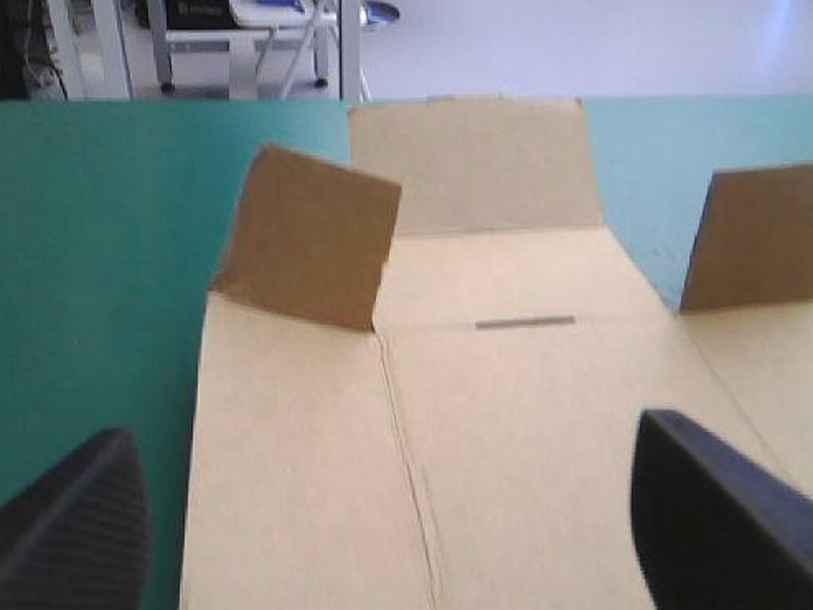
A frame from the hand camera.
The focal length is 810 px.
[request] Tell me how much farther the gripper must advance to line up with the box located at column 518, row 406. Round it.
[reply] Looking down the gripper's axis, the fingertips are behind the box located at column 518, row 406 by 0.27 m.
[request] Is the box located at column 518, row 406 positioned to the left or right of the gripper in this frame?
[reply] For alignment with the box located at column 518, row 406, the direction of travel is right.
